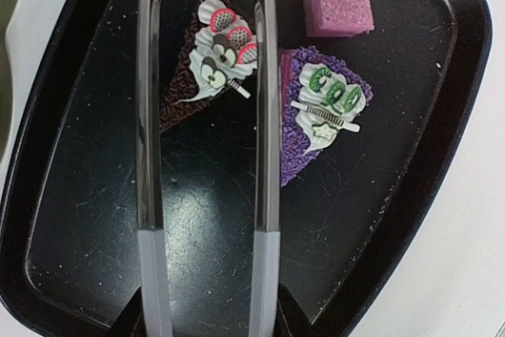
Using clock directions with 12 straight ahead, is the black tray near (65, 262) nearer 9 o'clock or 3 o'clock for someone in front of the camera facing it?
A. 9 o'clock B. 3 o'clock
B
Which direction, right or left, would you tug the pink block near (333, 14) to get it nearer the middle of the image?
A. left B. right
A
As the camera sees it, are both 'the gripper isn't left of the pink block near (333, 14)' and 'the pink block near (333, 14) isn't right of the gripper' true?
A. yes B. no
B
